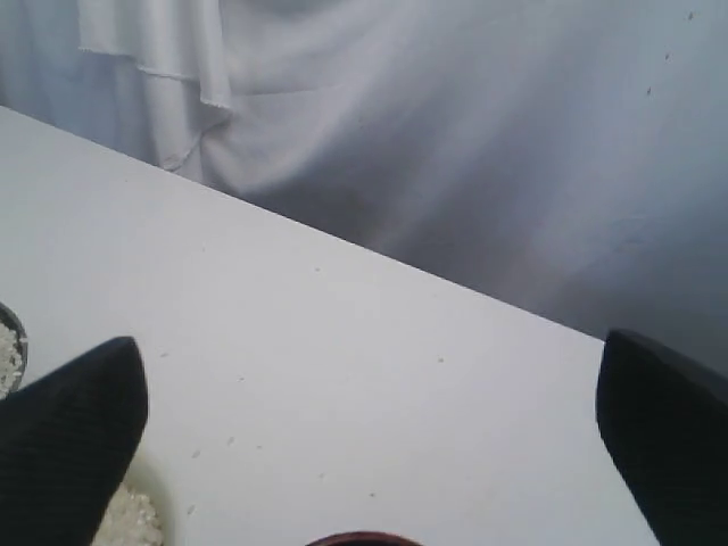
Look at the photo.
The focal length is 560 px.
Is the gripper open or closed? Open
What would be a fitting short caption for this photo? Gripper over a white table with containers of white grains
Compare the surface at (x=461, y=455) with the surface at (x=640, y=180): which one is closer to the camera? The surface at (x=461, y=455)
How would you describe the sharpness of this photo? Soft and slightly blurry
